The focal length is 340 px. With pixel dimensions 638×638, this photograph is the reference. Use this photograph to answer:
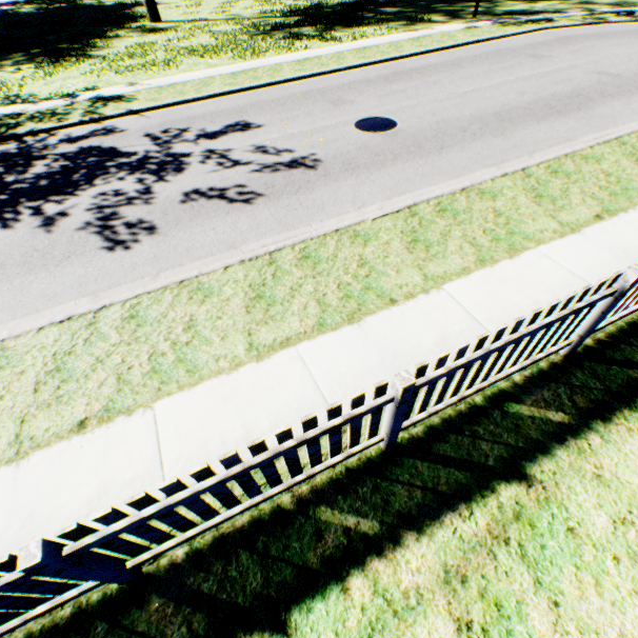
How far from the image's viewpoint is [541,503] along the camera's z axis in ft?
10.0

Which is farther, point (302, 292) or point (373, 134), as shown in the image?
point (373, 134)

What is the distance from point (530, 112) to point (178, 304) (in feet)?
33.3

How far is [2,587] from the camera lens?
6.41 feet

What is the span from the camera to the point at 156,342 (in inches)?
172

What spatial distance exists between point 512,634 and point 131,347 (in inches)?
185

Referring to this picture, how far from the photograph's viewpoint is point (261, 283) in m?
5.01

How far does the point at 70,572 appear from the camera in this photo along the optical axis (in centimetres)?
210

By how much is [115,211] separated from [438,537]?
7657 millimetres

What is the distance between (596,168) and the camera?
671 cm

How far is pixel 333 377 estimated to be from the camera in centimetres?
390

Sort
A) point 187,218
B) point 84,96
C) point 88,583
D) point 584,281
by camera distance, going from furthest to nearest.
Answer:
point 84,96 → point 187,218 → point 584,281 → point 88,583

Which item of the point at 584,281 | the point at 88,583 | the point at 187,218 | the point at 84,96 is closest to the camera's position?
the point at 88,583

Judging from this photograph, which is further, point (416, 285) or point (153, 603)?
point (416, 285)

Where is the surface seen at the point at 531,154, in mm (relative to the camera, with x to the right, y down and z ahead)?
(4640, -3608, 7508)

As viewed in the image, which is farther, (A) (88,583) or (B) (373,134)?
(B) (373,134)

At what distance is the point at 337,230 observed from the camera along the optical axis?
5.80 metres

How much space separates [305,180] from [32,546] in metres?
6.97

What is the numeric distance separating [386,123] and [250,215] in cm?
515

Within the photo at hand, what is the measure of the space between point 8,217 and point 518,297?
952 cm

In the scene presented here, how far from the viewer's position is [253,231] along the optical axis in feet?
20.0

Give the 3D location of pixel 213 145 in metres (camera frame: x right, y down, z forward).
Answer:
(-2.73, -4.46, 8.69)

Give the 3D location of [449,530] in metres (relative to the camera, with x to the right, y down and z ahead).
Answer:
(1.14, 1.85, 2.95)
